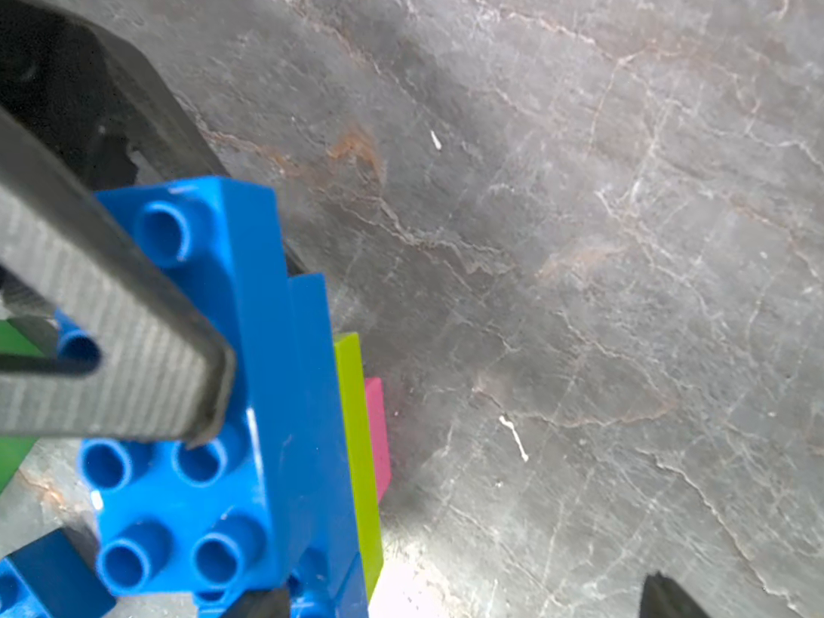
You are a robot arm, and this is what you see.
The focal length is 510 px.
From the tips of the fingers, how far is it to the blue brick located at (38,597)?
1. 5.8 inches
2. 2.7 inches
1. 5.8 inches

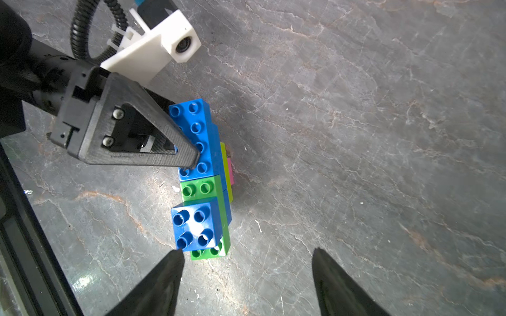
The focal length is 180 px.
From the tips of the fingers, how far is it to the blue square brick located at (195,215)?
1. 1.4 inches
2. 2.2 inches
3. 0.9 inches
2. 2.2 inches

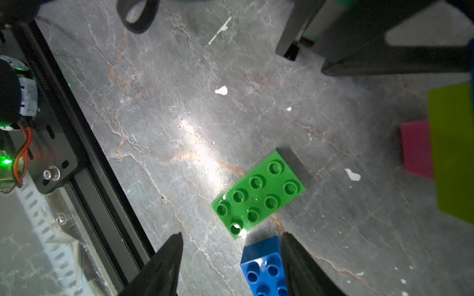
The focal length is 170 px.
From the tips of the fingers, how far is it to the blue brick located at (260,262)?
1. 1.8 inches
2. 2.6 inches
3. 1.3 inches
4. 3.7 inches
1. 1.8 inches

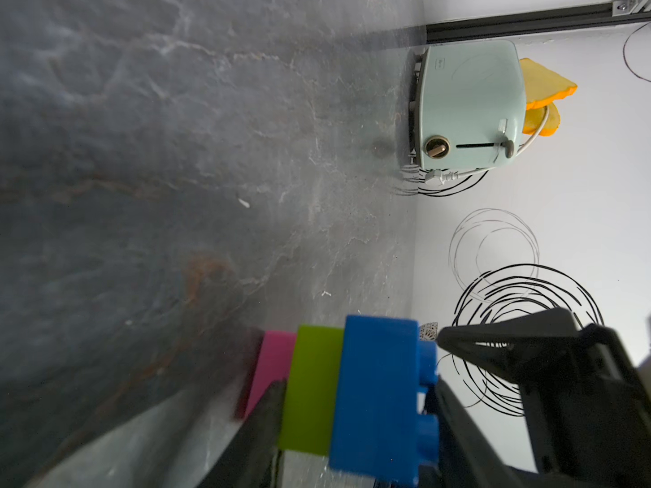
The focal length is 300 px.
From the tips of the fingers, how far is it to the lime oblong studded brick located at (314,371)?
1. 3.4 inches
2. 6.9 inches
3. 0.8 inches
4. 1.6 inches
3. 0.8 inches

